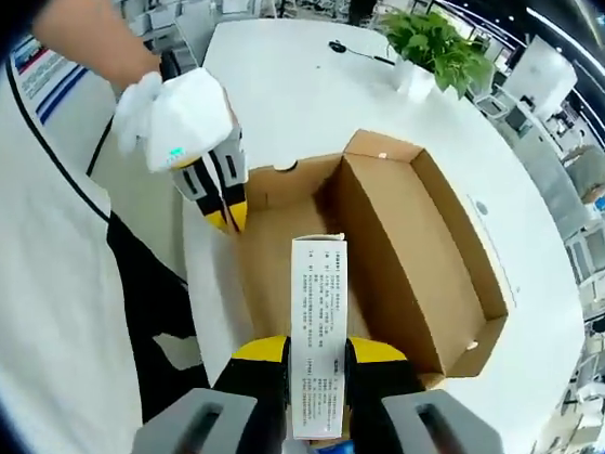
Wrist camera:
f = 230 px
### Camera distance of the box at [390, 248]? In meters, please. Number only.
0.228

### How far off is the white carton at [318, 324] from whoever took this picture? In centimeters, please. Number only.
10.4

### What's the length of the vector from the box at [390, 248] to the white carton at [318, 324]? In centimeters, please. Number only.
15.1

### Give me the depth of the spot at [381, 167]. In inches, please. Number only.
11.9

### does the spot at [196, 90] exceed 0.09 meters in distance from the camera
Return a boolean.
True

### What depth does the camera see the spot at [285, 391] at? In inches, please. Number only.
2.9

